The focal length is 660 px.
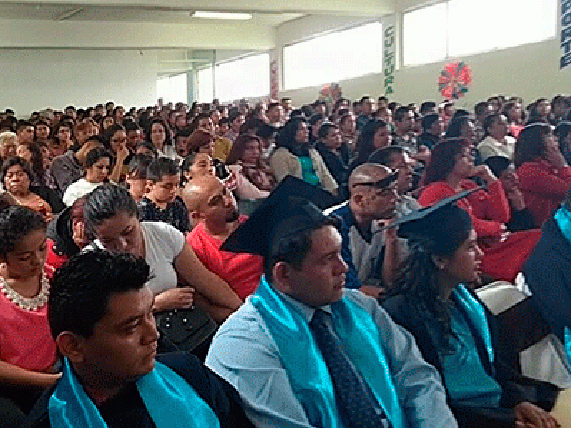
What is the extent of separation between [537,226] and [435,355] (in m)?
2.59

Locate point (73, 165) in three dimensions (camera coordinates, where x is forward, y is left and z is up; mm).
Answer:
(5529, 1812, 416)

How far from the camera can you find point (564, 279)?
2.50 metres

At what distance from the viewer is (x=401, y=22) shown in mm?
12021

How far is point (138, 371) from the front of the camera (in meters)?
1.38

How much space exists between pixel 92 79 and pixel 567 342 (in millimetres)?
15353

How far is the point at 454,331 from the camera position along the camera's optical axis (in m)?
2.10

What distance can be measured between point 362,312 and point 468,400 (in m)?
0.47

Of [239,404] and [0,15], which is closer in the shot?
[239,404]

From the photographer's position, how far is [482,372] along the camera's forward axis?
82.0 inches

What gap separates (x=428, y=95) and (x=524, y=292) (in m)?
9.59

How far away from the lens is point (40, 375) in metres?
2.03

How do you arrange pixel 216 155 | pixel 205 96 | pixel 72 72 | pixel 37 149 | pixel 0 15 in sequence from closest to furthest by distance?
pixel 37 149
pixel 216 155
pixel 0 15
pixel 72 72
pixel 205 96

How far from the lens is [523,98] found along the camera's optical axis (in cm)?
1013

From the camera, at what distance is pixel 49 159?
6330 mm

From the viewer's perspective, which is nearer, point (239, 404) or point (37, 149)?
point (239, 404)

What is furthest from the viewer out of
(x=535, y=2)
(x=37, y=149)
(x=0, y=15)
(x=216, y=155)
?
(x=0, y=15)

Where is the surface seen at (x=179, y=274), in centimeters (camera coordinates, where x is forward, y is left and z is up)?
(264, 43, -24)

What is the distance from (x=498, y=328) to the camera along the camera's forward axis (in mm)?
2374

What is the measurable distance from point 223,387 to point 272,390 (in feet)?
0.41

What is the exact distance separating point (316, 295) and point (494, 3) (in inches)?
389

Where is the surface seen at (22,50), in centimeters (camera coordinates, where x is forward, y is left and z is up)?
(1527, 627, 389)

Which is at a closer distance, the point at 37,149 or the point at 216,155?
the point at 37,149
